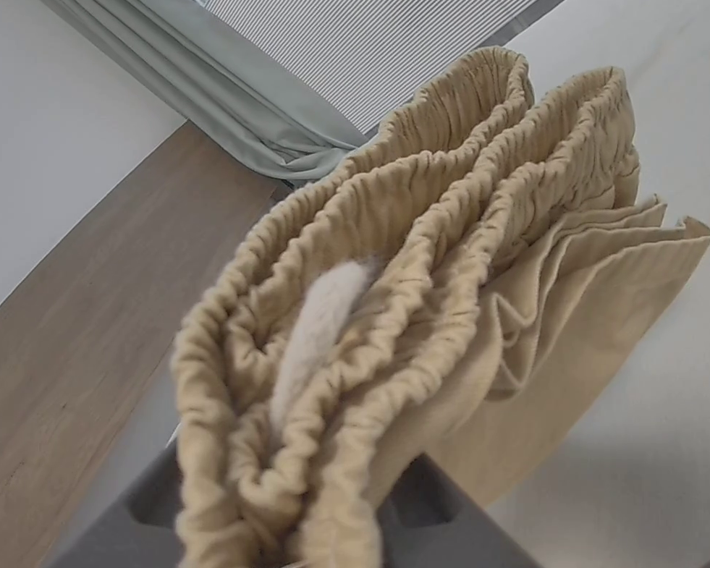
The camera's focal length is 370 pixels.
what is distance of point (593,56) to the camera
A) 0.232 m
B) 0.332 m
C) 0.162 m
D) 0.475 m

D

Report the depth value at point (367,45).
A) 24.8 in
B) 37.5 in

B

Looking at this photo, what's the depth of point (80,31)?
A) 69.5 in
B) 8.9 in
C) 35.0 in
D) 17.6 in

C

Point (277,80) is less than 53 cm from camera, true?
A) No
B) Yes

A

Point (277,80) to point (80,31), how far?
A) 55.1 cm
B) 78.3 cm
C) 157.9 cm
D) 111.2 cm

B

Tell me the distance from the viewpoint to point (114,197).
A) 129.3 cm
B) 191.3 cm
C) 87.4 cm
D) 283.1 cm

C

